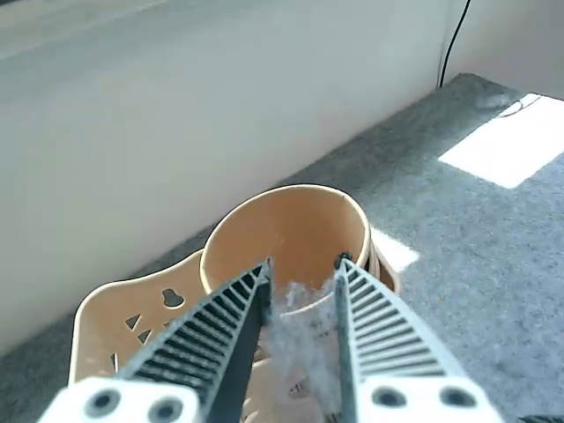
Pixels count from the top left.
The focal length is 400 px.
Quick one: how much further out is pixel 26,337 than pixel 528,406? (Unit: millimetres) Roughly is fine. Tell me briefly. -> From the camera, pixel 26,337 is more distant than pixel 528,406 by 129 millimeters.
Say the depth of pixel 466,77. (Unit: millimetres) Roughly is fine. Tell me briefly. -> The distance from the camera to pixel 466,77 is 617 millimeters.
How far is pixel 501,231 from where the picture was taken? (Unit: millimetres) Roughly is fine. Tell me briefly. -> Pixel 501,231 has a depth from the camera of 386 millimeters.
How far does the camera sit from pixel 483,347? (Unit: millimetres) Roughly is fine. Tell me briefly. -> The z-distance from the camera to pixel 483,347 is 306 millimeters.
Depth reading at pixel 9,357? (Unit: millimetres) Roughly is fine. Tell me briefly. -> Pixel 9,357 appears at a camera distance of 386 millimeters.
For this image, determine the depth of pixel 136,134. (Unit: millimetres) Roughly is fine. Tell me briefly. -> In this image, the depth of pixel 136,134 is roughly 369 millimeters.
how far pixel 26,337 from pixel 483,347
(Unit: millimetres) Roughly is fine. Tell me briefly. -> The straight-line distance between pixel 26,337 and pixel 483,347 is 420 millimeters.
